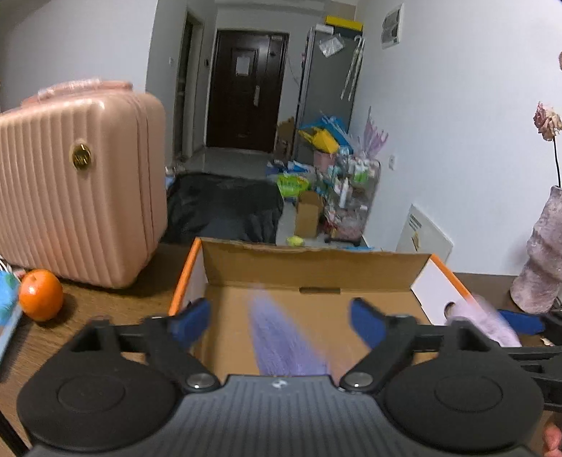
Prompt: How far from the camera would you say point (484, 284) is (metres)? Leave out the unit.
Response: 0.42

Prompt: How far from the camera would you say the pink ribbed suitcase at (73, 182) is (metres)? Leave out the unit.
Response: 0.22

Prompt: How far from the camera would you say the open cardboard box at (311, 261) is (metres)? Leave out the unit.
Response: 0.34

Prompt: How far from the camera would you say point (236, 80) is (metres)? Leave out the unit.
Response: 3.96

